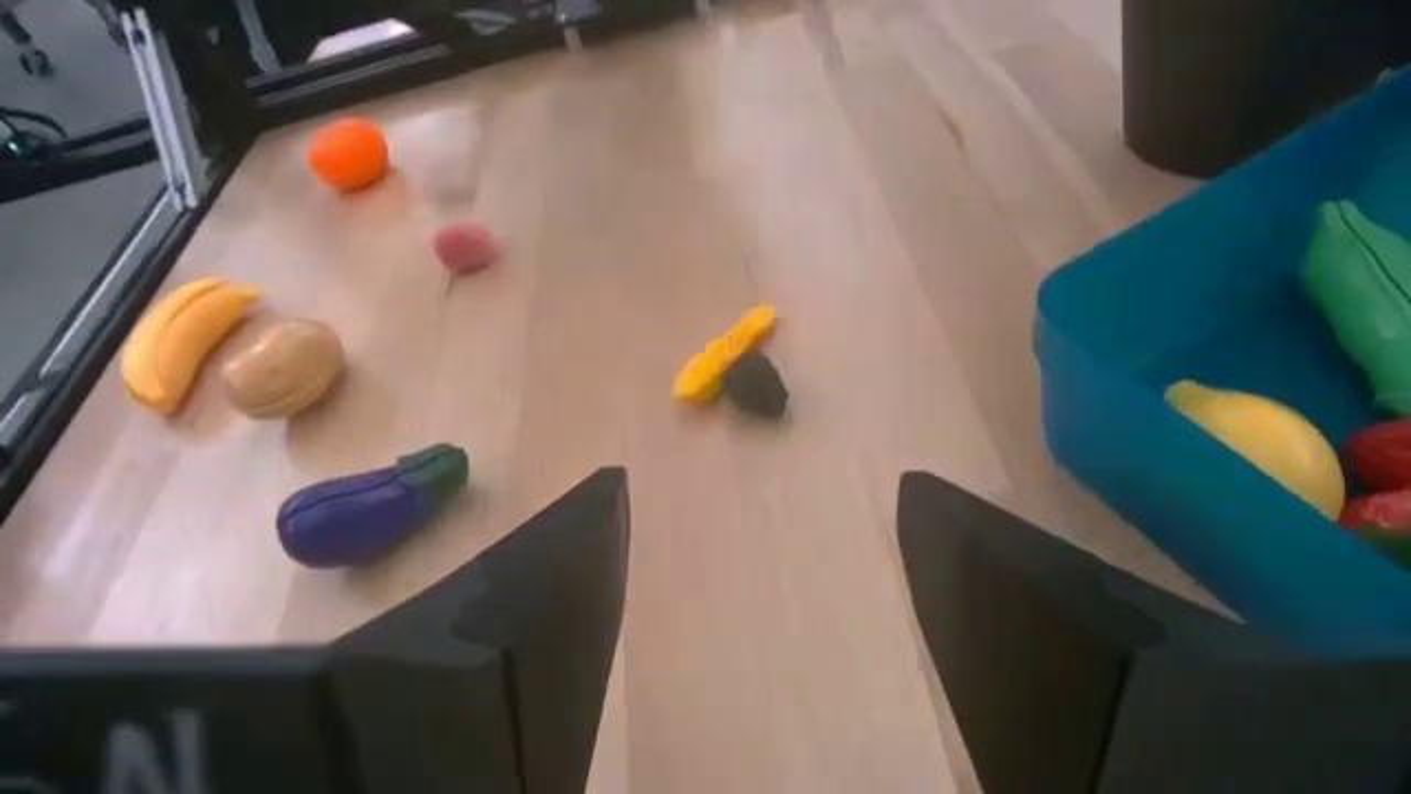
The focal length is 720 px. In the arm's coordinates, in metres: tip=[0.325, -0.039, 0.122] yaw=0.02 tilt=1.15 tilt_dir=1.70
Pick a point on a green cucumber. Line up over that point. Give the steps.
Green cucumber: pixel (1356, 279)
Where the gripper would land: (848, 784)
Offset right in the picture: about 0.186 m
Offset up in the picture: about 0.125 m
Picture right, in the arm's axes = (cos(yaw), sin(yaw)) = (cos(0.02), sin(0.02)) = (1.000, 0.020)
Picture up, in the arm's axes = (-sin(yaw), cos(yaw)) = (-0.020, 1.000)
Move = offset right * picture right + offset up * picture up = 0.186 * (1.000, 0.020) + 0.125 * (-0.020, 1.000) = (0.183, 0.129) m
Target = tip + move = (0.325, -0.039) + (0.183, 0.129) = (0.508, 0.090) m
Length of the move = sqrt(0.183^2 + 0.129^2) = 0.224 m
Already lined up (within 0.02 m)? 0.224 >= 0.02, so no
